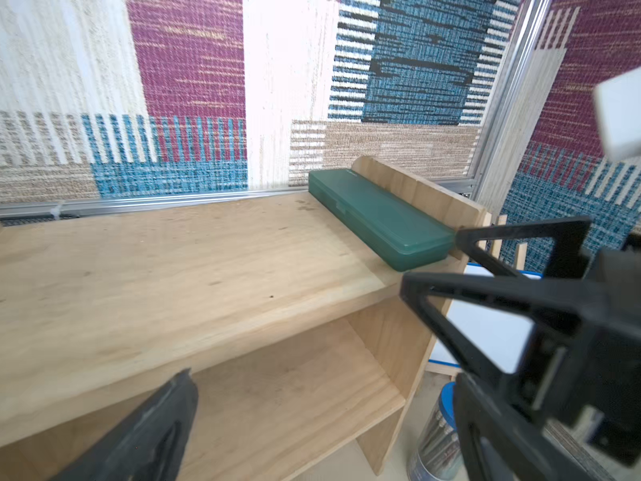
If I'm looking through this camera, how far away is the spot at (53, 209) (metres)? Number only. 0.345
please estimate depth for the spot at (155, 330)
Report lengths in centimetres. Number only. 15.7
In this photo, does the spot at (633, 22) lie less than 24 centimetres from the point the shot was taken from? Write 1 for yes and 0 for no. 0
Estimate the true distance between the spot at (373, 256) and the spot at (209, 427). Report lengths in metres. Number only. 0.272
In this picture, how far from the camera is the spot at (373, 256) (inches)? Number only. 9.5
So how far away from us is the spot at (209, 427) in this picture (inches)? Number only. 12.7
